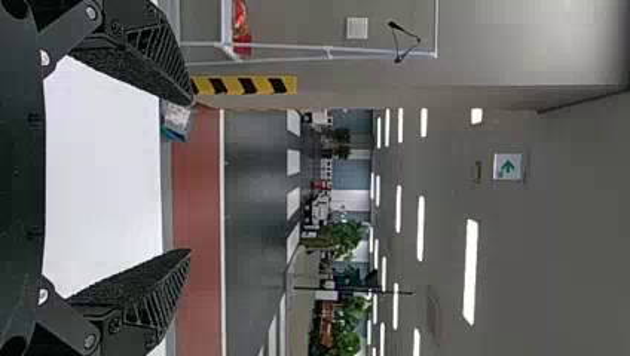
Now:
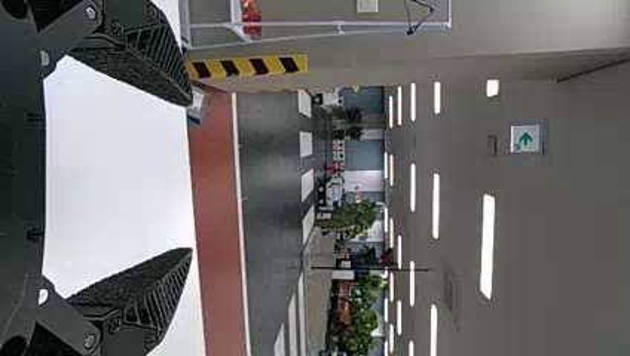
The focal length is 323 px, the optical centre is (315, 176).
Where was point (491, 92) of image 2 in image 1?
[475, 120]
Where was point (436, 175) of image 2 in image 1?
[421, 198]
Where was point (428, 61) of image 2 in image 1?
[415, 88]
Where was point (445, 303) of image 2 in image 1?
[427, 327]
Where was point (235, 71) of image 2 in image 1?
[223, 90]
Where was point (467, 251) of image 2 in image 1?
[450, 275]
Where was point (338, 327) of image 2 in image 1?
[319, 349]
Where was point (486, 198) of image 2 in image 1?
[469, 222]
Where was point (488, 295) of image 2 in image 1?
[470, 321]
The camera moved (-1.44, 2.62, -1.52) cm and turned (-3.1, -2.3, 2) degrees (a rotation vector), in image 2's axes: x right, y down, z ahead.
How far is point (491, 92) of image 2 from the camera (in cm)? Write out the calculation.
In image 1: (475, 120)
Lens distortion: small
With the camera's turn undone = (475, 120) rotated by (3.1, 2.3, -2) degrees = (491, 94)
Disparity in y = 94 - 92 = 2 px, too small to triangulate
Depth: about 369.6 cm
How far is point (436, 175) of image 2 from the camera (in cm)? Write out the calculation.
In image 1: (421, 198)
Lens distortion: small
With the camera's turn undone = (421, 198) rotated by (3.1, 2.3, -2) degrees = (436, 177)
Disparity in y = 177 - 175 = 2 px, too small to triangulate
Depth: about 627.4 cm
